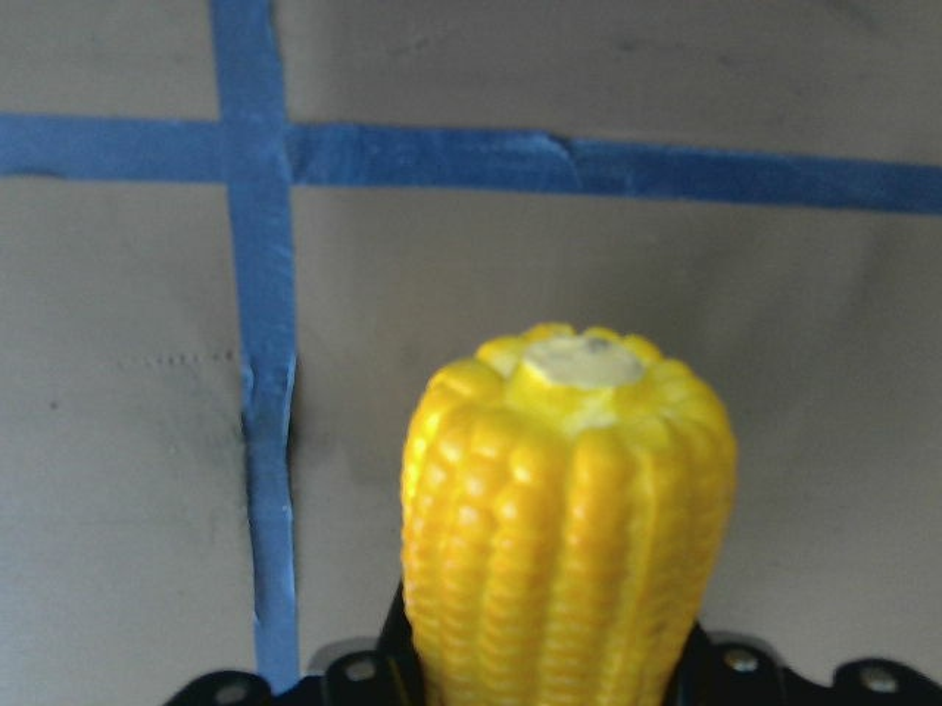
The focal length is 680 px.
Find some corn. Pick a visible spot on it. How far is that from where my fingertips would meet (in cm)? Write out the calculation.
Where the fingertips would meet: at (527, 599), depth ≈ 16.0 cm
Corn: at (570, 456), depth ≈ 8.4 cm
Ahead = object depth - fingertip depth = 8.4 - 16.0 = -7.6 cm
Right of the fingertips ≈ 0.0 cm
Down from the fingertips ≈ -4.6 cm
Straight-line distance = √(ahead² + right² + down²) = √((-7.6)² + 0.0² + (-4.6)²) = 8.9 cm
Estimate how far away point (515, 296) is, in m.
0.133
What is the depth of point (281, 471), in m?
0.143
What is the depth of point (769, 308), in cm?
14.4
